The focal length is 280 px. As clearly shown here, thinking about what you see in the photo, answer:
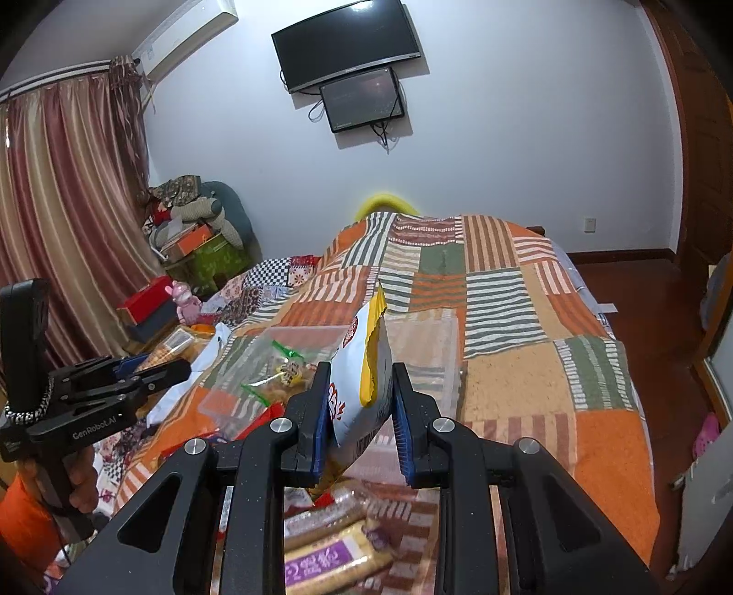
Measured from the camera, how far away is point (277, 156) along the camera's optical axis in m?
1.47

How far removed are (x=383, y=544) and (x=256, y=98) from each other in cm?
188.9

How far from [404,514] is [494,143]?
1.54 meters

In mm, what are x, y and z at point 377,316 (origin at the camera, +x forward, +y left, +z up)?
(94, -6, -4)

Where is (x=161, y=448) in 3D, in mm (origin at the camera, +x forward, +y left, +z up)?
(304, 293, -216)

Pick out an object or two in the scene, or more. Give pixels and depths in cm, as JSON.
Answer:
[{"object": "chip bag", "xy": [362, 366], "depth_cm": 8.2}]

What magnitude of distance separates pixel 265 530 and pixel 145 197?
2344 mm

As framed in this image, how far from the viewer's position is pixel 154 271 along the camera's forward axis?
150.3cm

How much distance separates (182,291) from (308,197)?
92.3cm

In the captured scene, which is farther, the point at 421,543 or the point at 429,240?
the point at 429,240

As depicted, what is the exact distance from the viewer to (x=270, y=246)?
183.7 centimetres

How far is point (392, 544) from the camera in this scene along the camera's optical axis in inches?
6.28

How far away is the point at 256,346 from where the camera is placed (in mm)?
352

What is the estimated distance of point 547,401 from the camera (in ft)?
0.72

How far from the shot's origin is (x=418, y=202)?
146.2 cm

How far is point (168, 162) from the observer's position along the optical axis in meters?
1.61

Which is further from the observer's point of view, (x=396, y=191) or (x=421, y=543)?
(x=396, y=191)

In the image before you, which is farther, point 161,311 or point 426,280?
point 161,311
